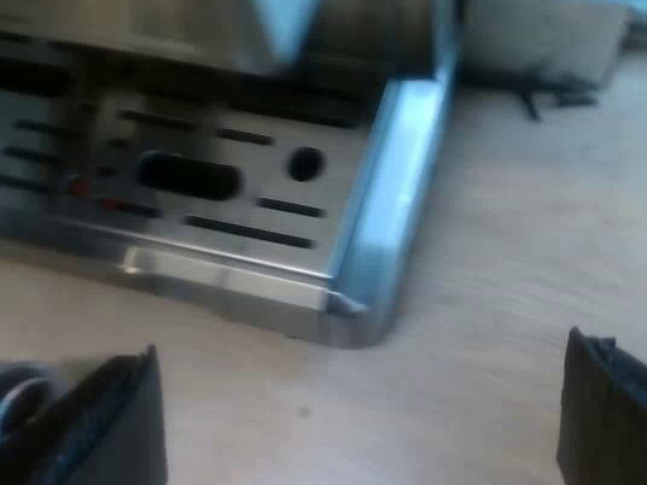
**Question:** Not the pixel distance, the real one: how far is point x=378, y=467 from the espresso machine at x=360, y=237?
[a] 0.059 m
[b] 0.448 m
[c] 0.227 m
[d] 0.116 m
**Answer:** d

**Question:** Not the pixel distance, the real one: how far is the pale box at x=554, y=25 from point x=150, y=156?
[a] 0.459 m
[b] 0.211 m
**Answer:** b

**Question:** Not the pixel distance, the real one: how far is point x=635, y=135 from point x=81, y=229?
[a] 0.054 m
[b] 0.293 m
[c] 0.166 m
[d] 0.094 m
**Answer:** b

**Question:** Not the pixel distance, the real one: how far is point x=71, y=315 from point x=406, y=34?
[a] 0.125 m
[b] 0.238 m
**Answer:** b

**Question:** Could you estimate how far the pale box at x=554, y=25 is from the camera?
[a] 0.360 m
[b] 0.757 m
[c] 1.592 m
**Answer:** a

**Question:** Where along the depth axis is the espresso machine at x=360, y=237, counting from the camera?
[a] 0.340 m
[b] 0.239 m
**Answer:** a

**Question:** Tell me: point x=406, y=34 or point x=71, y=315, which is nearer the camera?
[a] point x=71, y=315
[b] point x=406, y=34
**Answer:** b

